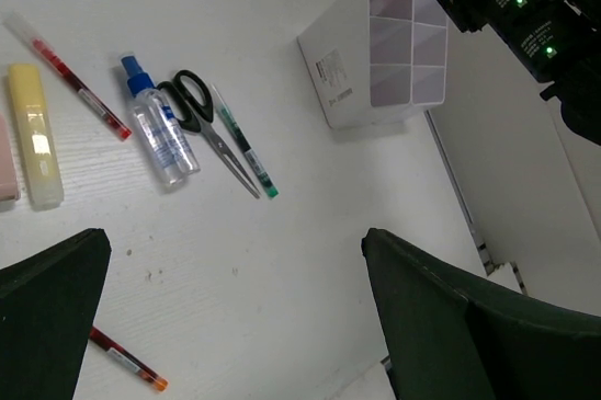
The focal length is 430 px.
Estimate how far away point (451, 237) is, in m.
0.67
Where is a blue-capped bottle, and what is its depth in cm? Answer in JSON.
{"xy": [160, 134], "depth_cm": 39.6}
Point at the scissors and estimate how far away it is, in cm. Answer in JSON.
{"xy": [197, 113], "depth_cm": 45.0}
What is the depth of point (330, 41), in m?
0.54
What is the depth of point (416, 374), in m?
0.11
